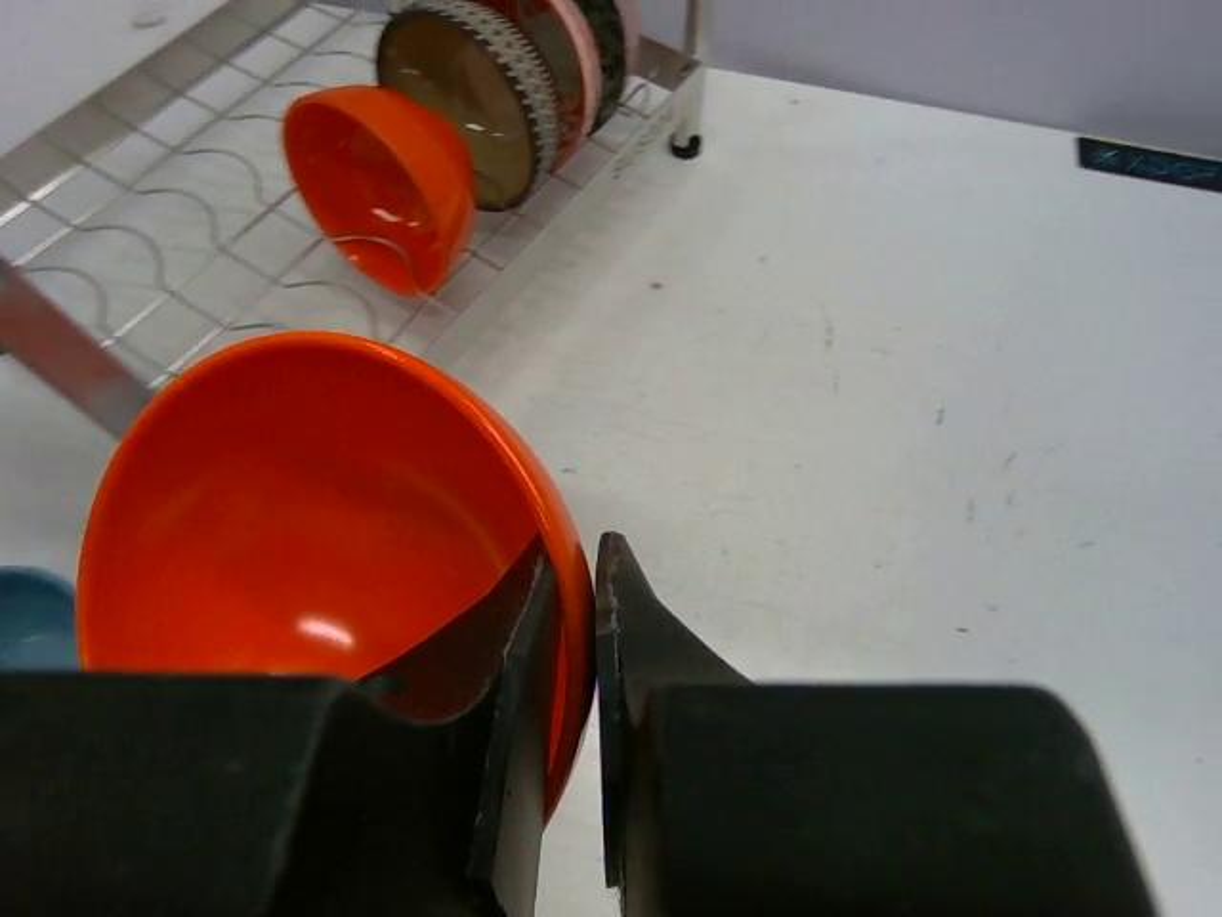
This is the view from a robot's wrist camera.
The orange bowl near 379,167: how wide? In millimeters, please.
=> About 109 millimeters, judging by the image.
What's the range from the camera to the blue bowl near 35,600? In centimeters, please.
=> Roughly 35.7 centimeters.
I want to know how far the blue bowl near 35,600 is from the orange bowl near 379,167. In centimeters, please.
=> 27.8 centimeters
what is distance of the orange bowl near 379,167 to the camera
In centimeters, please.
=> 40.6 centimeters from the camera.
